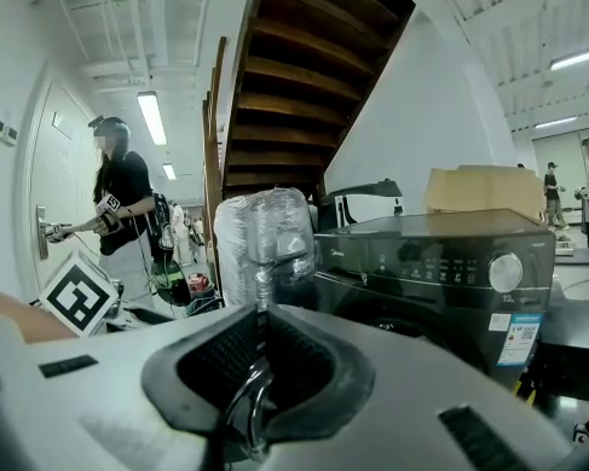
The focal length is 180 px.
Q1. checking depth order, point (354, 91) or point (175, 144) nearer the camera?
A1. Point (354, 91).

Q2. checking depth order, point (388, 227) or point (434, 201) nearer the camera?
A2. Point (388, 227).

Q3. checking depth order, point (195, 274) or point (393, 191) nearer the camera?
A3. Point (393, 191).

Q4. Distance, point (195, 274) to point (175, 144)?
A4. About 246 centimeters.

